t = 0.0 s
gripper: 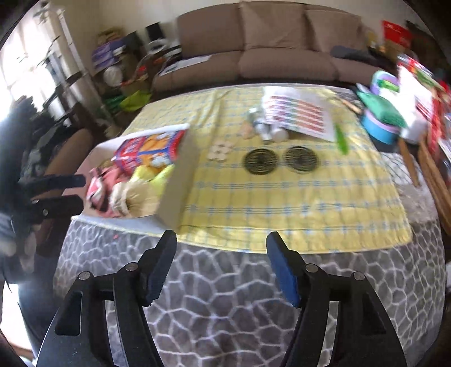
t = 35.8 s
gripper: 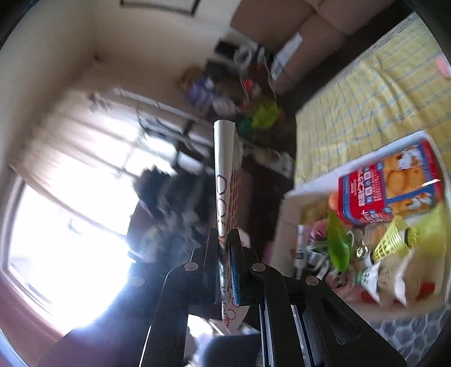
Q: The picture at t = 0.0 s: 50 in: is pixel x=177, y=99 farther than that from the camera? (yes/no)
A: no
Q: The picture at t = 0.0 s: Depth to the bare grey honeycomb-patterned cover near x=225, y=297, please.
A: 7.3 in
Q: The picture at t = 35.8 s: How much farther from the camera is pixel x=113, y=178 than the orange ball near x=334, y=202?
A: 43.7 in
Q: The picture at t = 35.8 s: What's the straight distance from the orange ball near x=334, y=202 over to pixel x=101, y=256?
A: 70.9 in
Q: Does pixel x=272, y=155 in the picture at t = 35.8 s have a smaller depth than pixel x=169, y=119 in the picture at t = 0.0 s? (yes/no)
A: no
